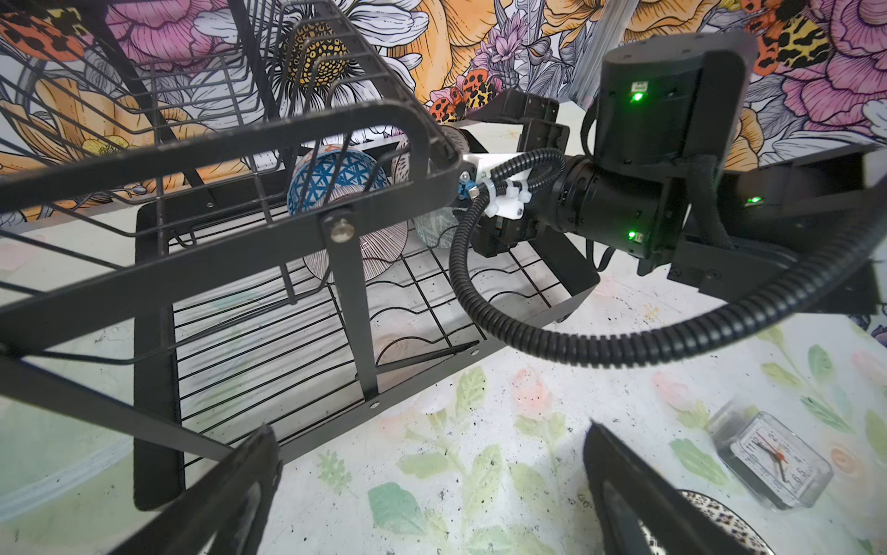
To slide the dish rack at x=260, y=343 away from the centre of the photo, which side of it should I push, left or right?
right
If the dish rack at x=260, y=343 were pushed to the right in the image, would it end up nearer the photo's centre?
yes
